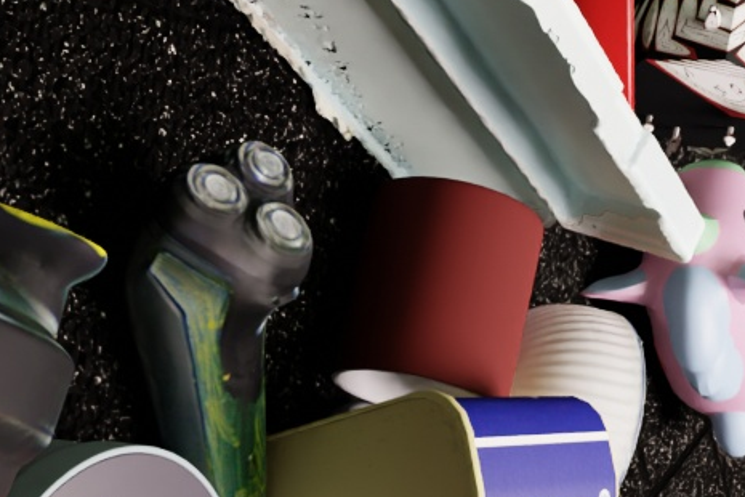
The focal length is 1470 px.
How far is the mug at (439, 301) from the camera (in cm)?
62.3
